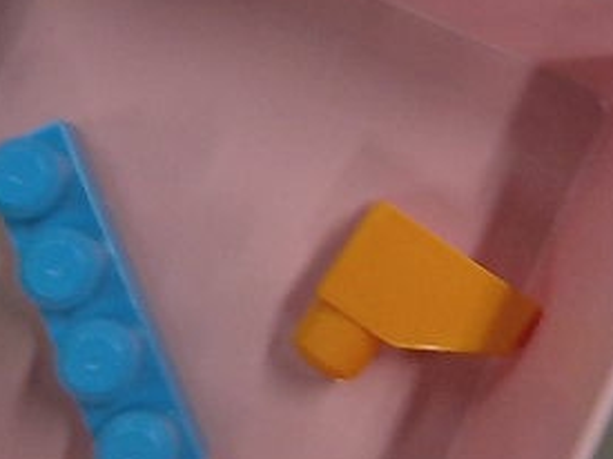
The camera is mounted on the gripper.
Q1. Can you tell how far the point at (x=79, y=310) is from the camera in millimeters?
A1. about 338 millimeters

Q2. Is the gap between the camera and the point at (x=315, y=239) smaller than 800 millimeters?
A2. yes

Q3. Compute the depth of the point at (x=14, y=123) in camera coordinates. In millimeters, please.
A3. about 365 millimeters

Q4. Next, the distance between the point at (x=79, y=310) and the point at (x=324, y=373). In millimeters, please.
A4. about 89 millimeters

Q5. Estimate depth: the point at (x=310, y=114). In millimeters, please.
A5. about 366 millimeters

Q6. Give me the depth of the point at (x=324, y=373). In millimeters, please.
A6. about 366 millimeters

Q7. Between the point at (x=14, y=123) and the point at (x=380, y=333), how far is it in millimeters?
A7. about 150 millimeters

